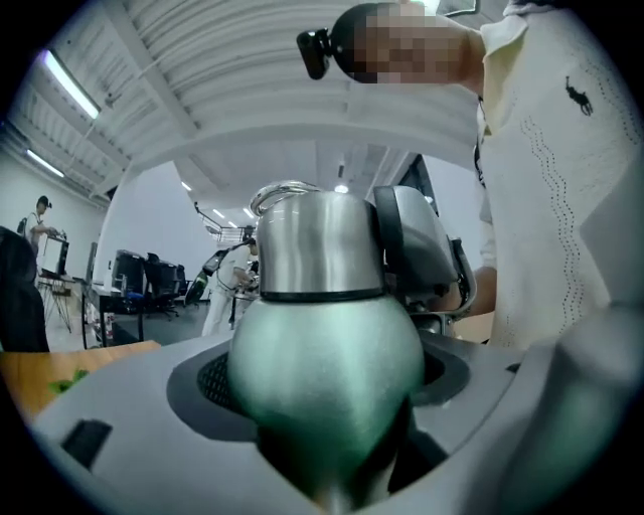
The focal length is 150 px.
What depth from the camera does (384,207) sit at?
66mm

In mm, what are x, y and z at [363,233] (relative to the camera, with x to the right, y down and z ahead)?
(17, -9, 63)

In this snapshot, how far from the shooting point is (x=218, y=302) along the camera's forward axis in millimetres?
1305

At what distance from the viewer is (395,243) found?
67mm

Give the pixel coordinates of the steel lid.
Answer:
(316, 241)

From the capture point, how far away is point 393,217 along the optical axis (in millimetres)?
64

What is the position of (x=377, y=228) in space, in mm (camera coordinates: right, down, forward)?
(26, -13, 70)

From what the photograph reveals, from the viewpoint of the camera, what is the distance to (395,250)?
0.227ft

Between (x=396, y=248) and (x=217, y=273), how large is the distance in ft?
5.57

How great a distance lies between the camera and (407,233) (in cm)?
6.4

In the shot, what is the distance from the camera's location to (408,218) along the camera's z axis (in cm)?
6.4

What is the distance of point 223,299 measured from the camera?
133.7 cm
